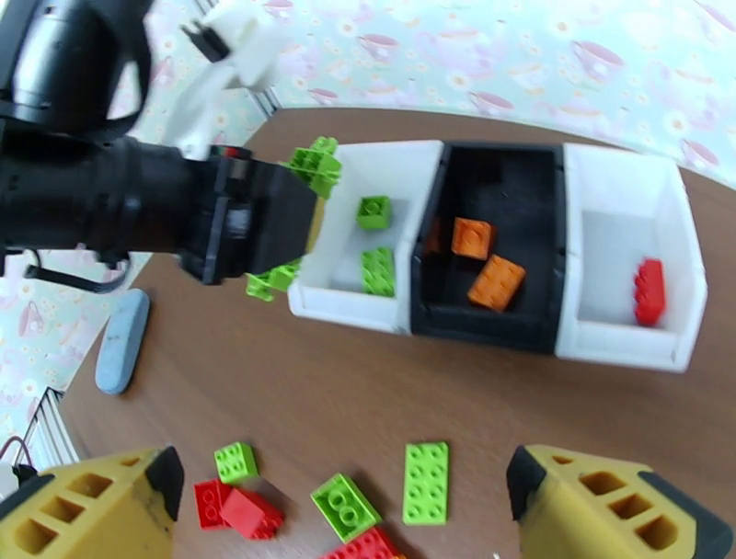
(1) Which side should the gripper move toward to decrease its distance from the red studded plastic brick near <372, 544>?
Solution: right
(2) For the gripper to back away from the small green brick near <340, 501>, is the correct image-space direction up or down?
Solution: up
(3) Down or up in the picture: which way must the red block near <248, 513> go to end up at the small green cube near <373, 211>?
Solution: up
(4) Left or right: which way does the red block near <248, 513> travel to reach the red studded plastic brick near <372, 544> in this shot?
Solution: right
